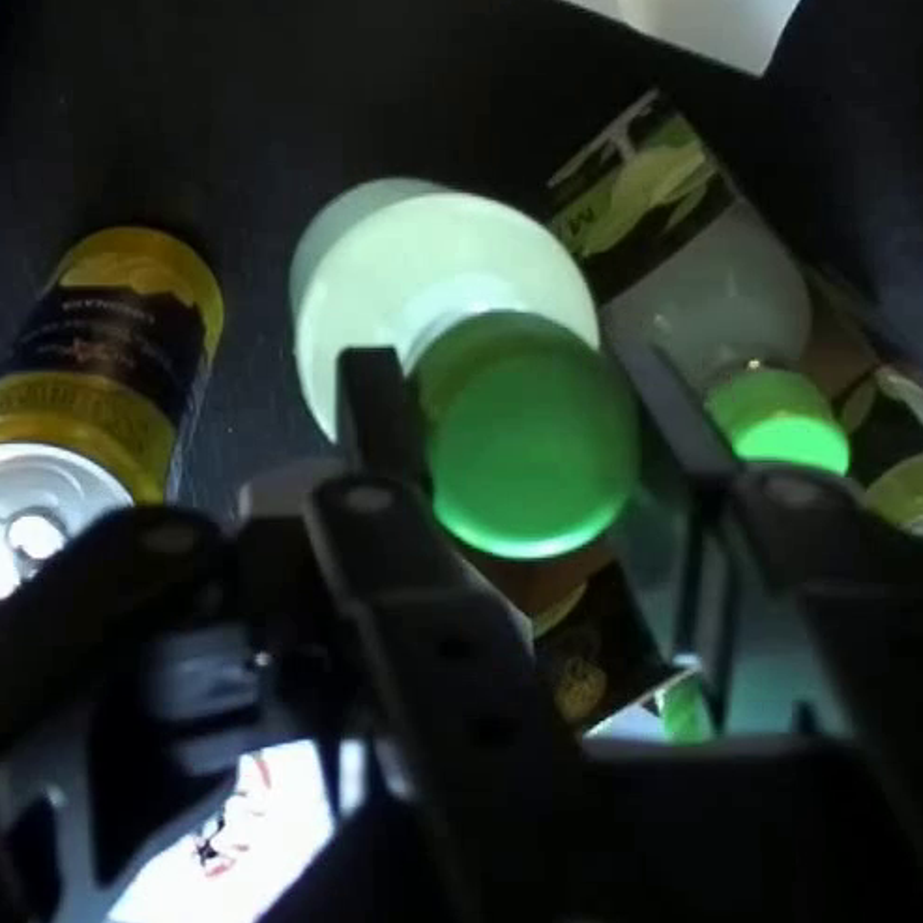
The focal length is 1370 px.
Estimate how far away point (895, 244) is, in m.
0.426
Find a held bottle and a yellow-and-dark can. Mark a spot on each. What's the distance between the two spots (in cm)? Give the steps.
Held bottle: at (433, 257), depth ≈ 20.4 cm
Yellow-and-dark can: at (75, 399), depth ≈ 32.7 cm
Difference across the image ≈ 7.7 cm
Depth difference = 32.7 - 20.4 = 12.3 cm
Distance = √(difference across the image² + depth difference²) = √(7.7² + 12.3²) = 14.5 cm
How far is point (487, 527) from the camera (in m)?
0.147
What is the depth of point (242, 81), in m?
0.425
